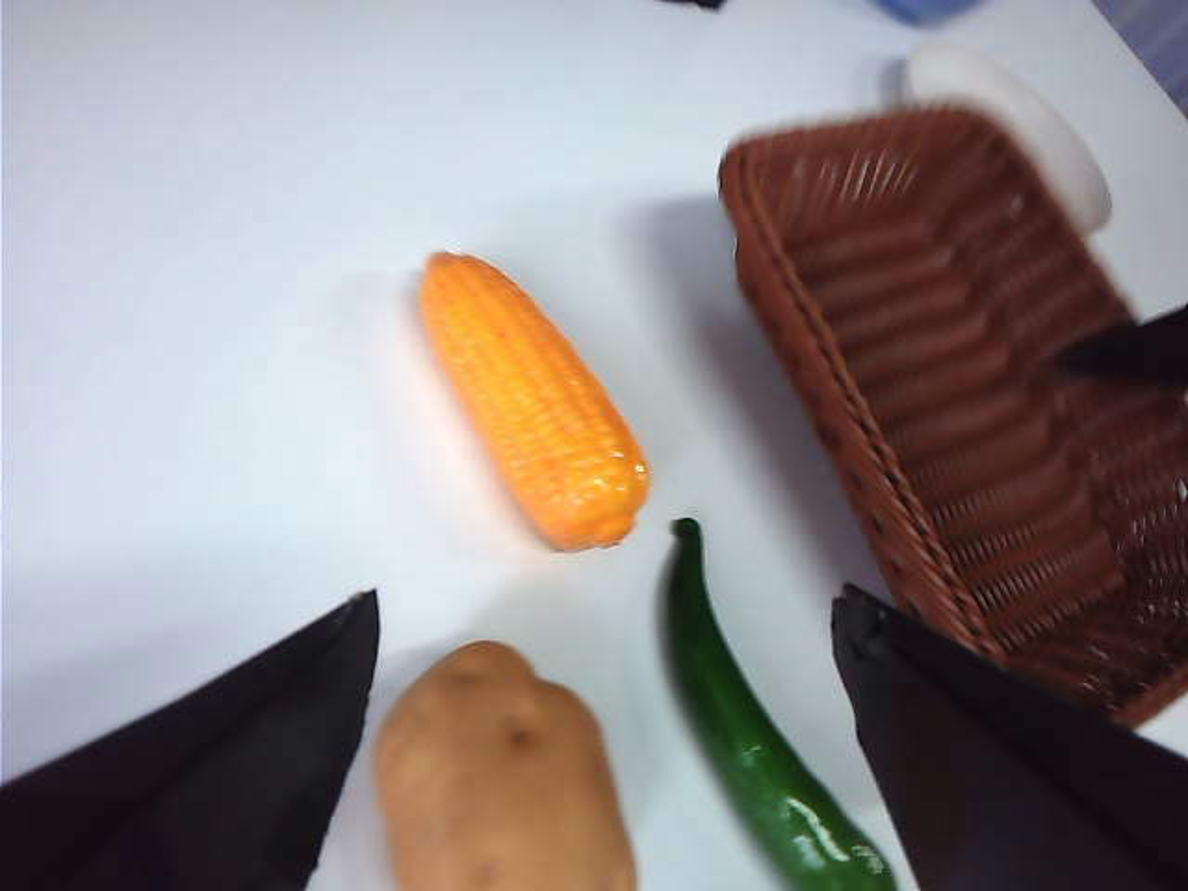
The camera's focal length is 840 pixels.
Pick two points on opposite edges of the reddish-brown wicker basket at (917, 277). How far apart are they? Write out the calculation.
True span ≈ 28.8 cm
Edges: (855, 122), (1146, 717)
Span in the image = √((1146 − 855)² + (717 − 122)²) = 662 px
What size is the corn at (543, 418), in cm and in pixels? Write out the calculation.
True span ≈ 13.9 cm
Edges: (444, 252), (617, 540)
Span in the image = √((617 − 444)² + (540 − 252)²) = 336 px
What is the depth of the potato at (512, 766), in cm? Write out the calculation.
True span ≈ 6.4 cm
Edges: (375, 766), (607, 766)
Span in the image = 607 − 375 = 232 px
Depth = focal length × true span / span in the image = 840 × 6.4 / 232 = 23.2 cm
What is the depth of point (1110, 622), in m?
0.367
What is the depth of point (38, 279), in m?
0.303
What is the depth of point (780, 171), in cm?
41.5
